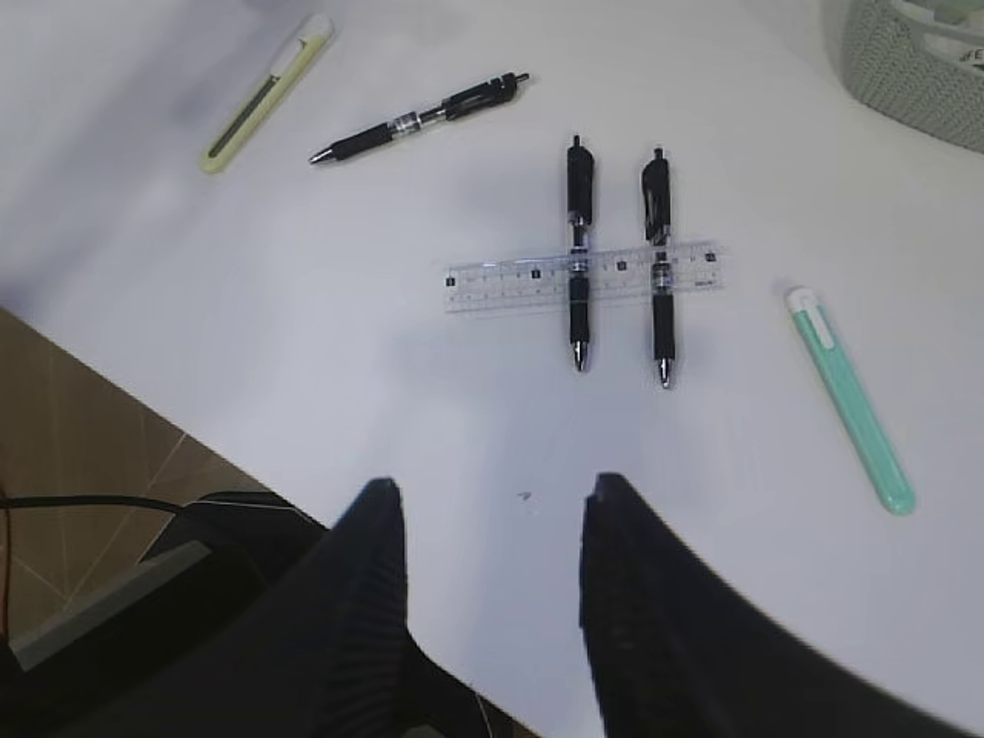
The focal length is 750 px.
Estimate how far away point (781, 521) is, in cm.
40.1
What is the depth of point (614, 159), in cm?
46.7
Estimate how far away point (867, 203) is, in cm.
44.4
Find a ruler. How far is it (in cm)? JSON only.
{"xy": [580, 277], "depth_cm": 43.6}
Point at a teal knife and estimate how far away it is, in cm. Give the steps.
Pixel: (849, 397)
Endpoints: (795, 289), (906, 514)
Size in the image = √((906 - 795)² + (514 - 289)²) = 251 px
Physical size ≈ 13.0 cm
Distance from the camera = focal length · physical size / size in the image = 750 · 13.0 / 251 = 38.8 cm
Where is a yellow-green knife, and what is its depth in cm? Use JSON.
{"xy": [263, 93], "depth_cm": 49.1}
